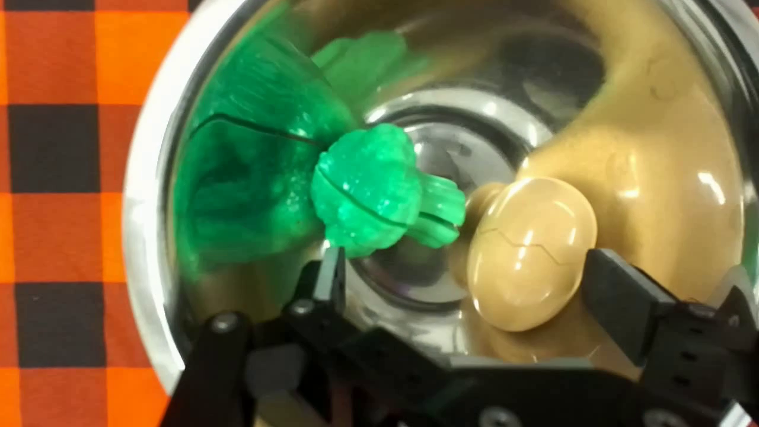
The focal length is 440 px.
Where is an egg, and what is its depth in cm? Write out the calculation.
Pixel: (533, 254)
Edges: (499, 329), (558, 179)
Apparent size = √((558 - 499)² + (329 - 179)²) = 161 px
Physical size ≈ 6.2 cm
Depth = focal length × physical size / apparent size = 440 × 6.2 / 161 = 16.9 cm
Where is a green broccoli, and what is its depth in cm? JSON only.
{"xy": [370, 189], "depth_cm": 15.9}
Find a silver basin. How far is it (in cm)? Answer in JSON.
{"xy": [145, 207], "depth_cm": 12.9}
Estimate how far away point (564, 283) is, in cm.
16.2
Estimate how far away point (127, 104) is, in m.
0.201
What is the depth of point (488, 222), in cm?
17.0
